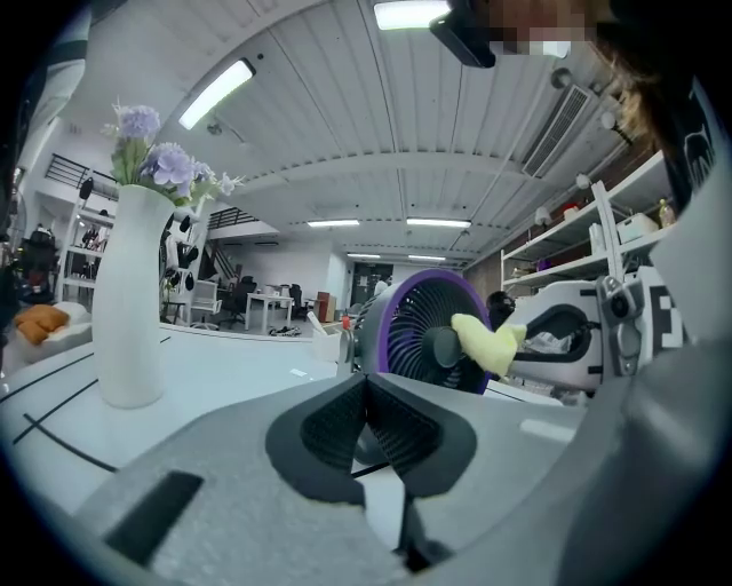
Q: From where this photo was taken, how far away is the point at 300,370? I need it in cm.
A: around 29.2 cm
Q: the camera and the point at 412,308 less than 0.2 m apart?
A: yes
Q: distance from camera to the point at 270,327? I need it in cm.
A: around 343.7 cm
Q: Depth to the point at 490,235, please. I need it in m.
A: around 3.713 m
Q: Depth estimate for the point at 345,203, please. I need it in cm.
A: around 333.0 cm
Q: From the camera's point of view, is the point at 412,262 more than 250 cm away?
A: yes
